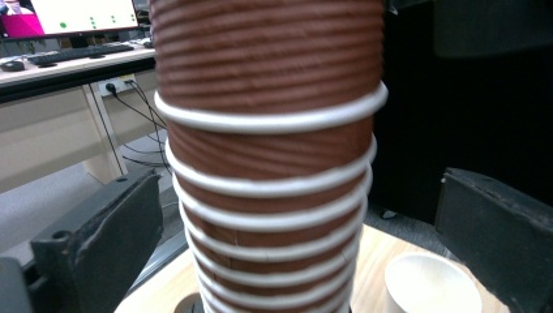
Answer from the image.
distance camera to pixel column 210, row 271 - 5 inches.
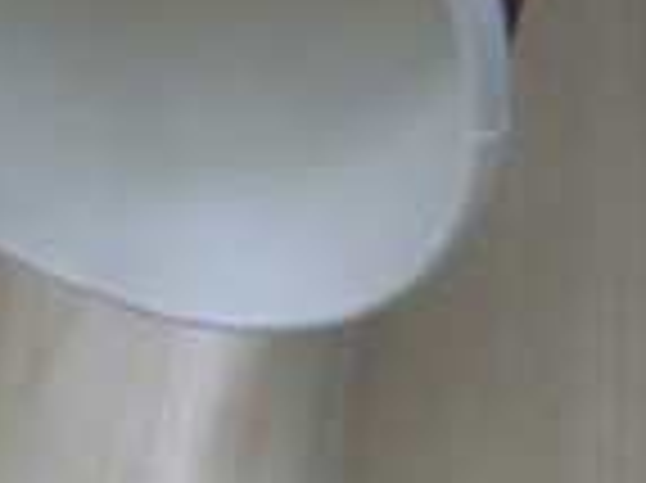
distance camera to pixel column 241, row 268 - 5 inches.
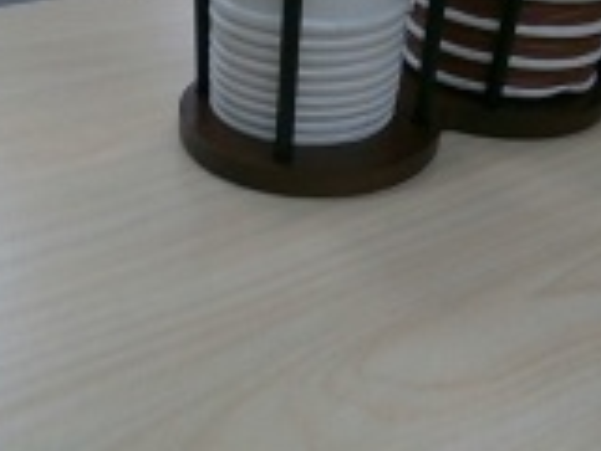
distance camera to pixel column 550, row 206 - 12 inches.
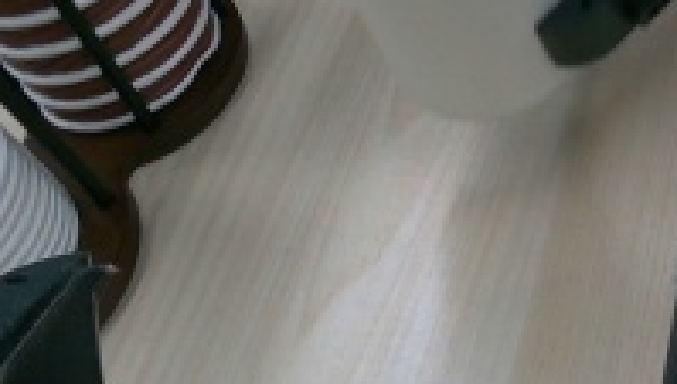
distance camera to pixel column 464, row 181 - 10 inches.
